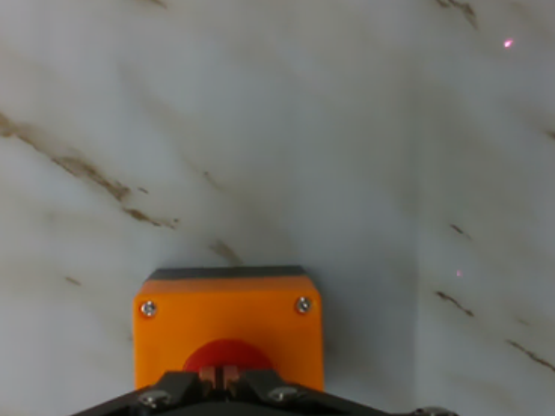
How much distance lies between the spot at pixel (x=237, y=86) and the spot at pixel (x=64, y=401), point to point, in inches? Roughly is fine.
7

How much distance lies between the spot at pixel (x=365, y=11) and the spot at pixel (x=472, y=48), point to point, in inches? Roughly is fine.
2

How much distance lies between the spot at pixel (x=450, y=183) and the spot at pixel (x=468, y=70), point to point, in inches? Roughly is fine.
2

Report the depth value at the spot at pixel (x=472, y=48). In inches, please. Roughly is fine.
13

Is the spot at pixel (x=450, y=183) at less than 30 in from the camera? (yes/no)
Yes

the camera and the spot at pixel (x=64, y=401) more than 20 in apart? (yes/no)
No

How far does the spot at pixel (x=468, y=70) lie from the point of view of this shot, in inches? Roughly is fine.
13

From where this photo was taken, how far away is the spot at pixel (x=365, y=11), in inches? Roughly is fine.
13

